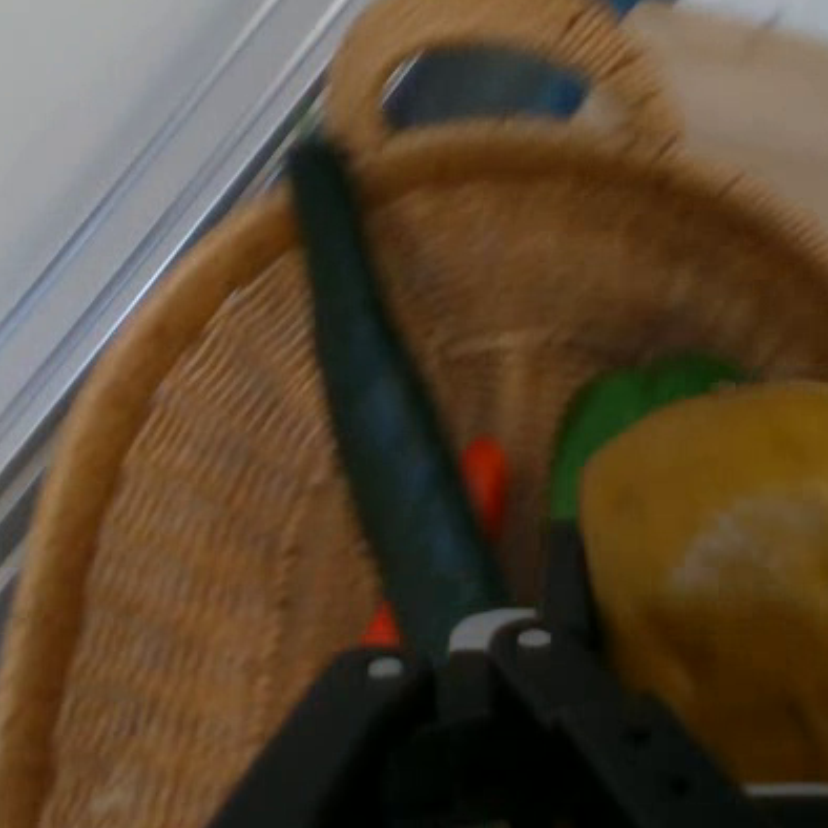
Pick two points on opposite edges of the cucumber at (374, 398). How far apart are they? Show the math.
Physical size ≈ 3.1 cm
Endpoints: (328, 415), (423, 380)
Size in the image = √((423 - 328)² + (415 - 380)²) = 101 px
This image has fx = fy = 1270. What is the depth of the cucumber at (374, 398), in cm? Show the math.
Depth = focal length · physical size / size in the image = 1270 · 3.1 / 101 = 39.0 cm
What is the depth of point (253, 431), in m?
0.427
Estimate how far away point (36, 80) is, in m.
0.479
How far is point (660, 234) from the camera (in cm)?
39.9
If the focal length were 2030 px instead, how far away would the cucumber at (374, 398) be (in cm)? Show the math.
Depth = focal length · physical size / size in the image = 2030 · 3.1 / 101 = 62.3 cm
